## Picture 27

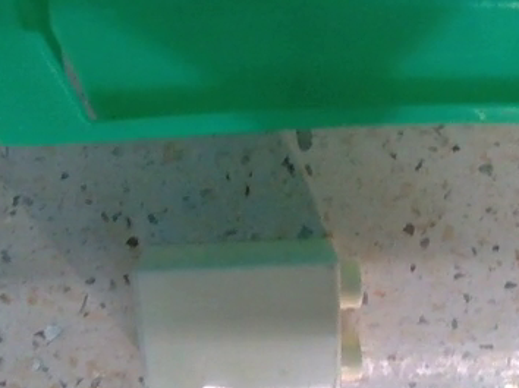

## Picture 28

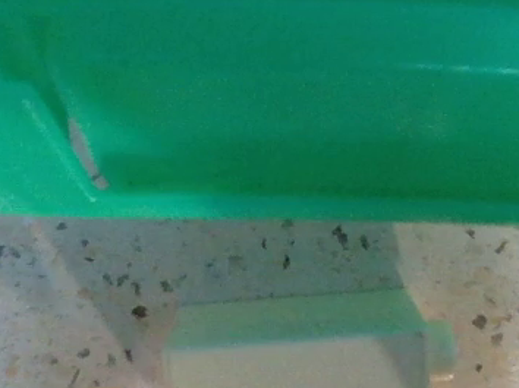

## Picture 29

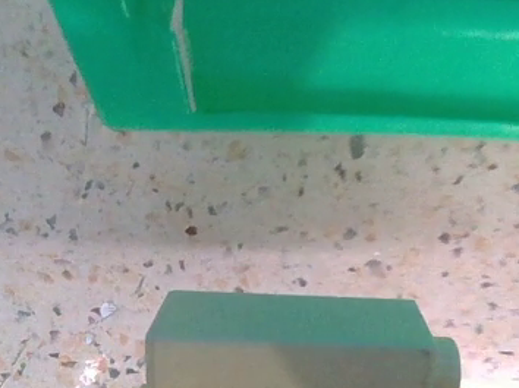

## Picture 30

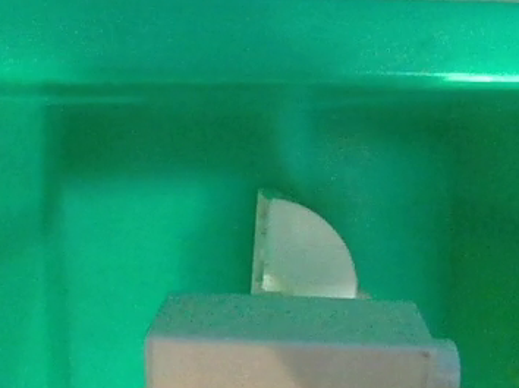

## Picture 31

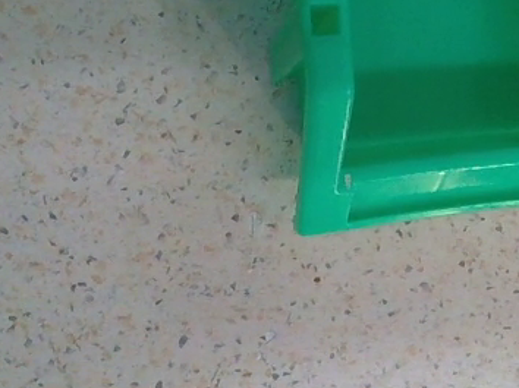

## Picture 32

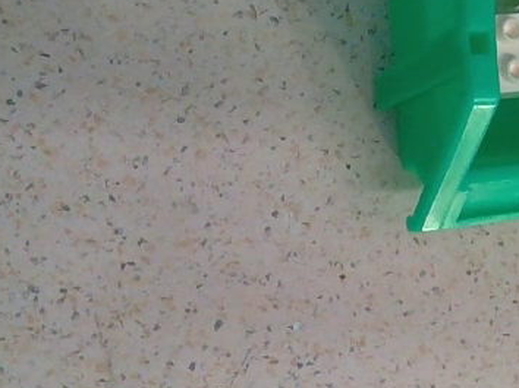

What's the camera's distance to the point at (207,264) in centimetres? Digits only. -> 22.5
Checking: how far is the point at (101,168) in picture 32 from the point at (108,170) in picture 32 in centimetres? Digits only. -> 0.3
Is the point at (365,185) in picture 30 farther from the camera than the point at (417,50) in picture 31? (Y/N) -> N.
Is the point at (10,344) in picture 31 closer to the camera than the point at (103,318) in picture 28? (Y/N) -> N.
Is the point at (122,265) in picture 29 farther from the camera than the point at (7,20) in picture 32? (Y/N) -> N.
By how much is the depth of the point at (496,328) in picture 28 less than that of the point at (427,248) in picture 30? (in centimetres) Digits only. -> 5.3
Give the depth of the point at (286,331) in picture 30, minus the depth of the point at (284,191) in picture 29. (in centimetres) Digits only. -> -4.6
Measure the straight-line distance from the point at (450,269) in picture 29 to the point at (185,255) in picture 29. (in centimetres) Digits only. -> 6.1
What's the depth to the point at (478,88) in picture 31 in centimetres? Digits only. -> 20.9
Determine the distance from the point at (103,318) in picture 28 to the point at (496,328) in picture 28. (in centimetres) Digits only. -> 6.6
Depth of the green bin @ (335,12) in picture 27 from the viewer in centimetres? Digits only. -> 6.5
